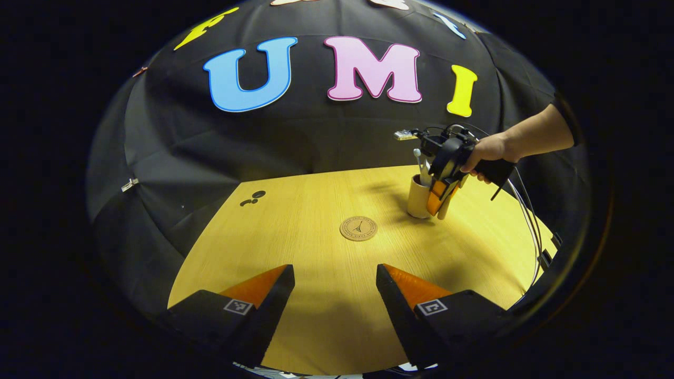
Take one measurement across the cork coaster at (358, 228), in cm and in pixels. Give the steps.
Physical size ~ 8.9 cm
Edges: (339, 228), (377, 228)
Size in the image = 377 - 339 = 38 px
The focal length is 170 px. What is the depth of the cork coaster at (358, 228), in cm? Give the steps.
Depth = focal length * physical size / size in the image = 170 * 8.9 / 38 = 39.8 cm
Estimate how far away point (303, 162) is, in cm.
63.6
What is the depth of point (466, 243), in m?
0.294
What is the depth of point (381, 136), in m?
0.593
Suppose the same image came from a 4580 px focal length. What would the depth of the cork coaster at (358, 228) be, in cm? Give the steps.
Depth = focal length * physical size / size in the image = 4580 * 8.9 / 38 = 1072.7 cm
